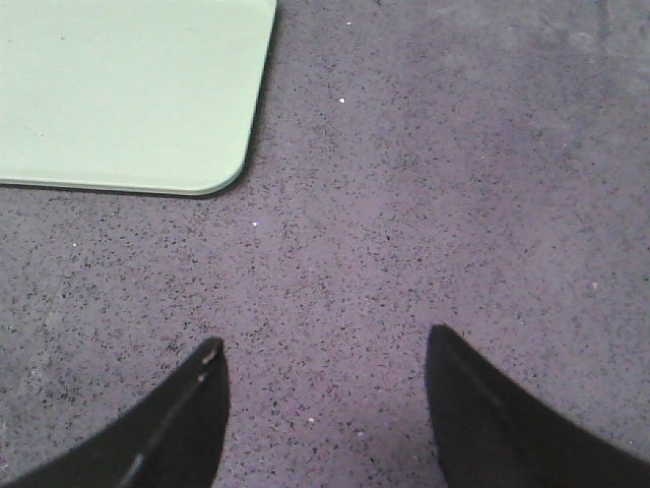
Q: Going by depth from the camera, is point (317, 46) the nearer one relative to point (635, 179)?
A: No.
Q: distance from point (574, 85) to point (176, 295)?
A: 37.3cm.
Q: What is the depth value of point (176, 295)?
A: 32.1cm.
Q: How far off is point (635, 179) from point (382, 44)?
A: 24.3cm.
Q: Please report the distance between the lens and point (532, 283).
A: 32.8cm.
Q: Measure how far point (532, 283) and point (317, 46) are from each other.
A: 28.7cm.
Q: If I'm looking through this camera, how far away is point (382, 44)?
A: 47.1cm.
